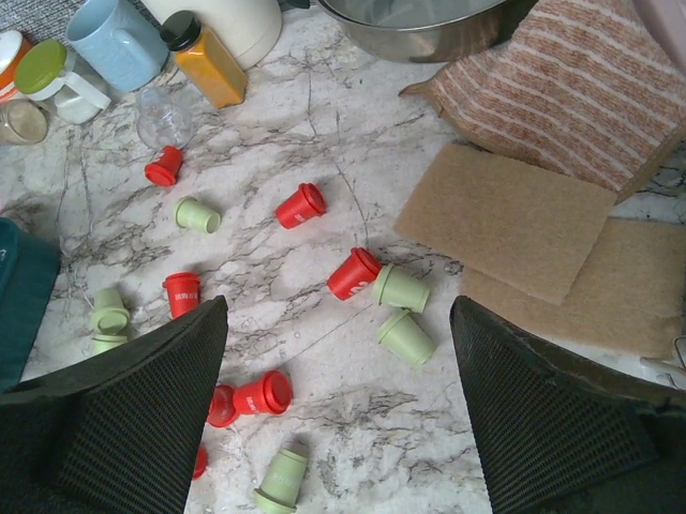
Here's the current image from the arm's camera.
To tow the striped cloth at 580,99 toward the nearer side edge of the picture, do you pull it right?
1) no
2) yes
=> 2
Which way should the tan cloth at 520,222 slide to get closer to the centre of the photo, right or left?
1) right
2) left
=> 2
